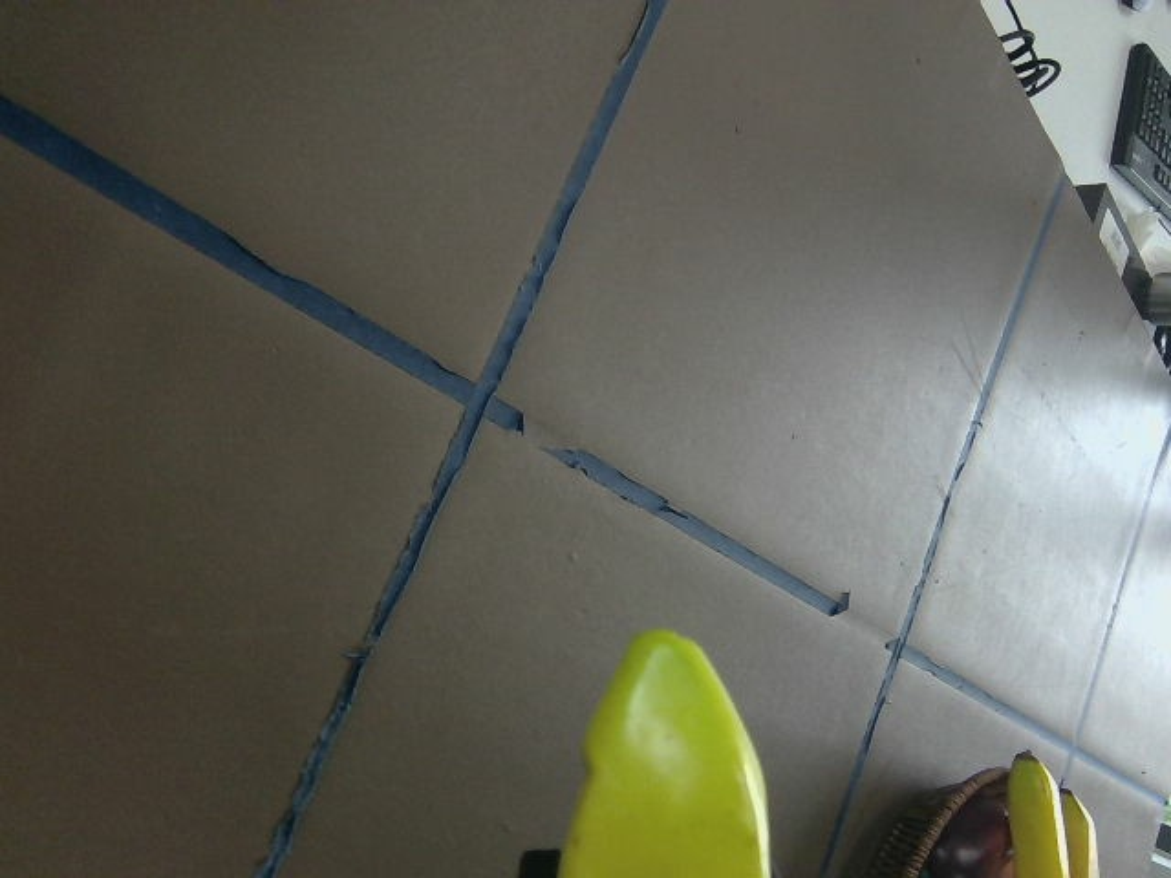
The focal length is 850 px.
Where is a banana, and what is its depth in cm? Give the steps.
Position in the image: (1034, 803)
Opposite edges: (1009, 819), (1060, 813)
Size in the image = √((1060 - 1009)² + (819 - 813)²) = 51 px
Actual size ≈ 3.4 cm
Depth = focal length × actual size / size in the image = 850 × 3.4 / 51 = 56.7 cm
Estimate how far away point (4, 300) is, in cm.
24.2
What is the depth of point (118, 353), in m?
0.26
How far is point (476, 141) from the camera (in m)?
0.33
